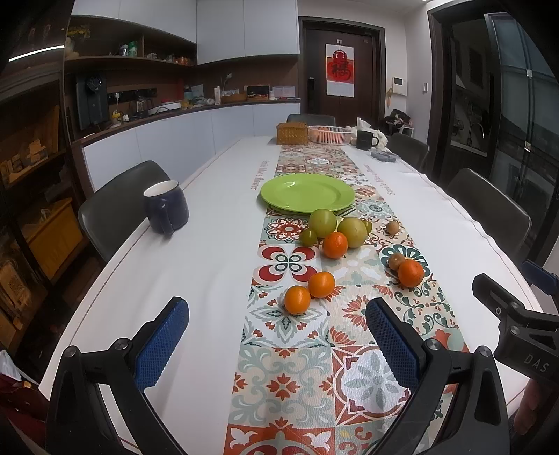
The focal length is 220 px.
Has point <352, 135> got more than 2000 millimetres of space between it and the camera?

No.

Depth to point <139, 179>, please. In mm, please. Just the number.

516

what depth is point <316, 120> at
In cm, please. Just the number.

137.8

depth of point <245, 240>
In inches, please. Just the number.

14.6

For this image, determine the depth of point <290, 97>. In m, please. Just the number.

1.922

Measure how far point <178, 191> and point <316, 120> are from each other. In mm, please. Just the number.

1340

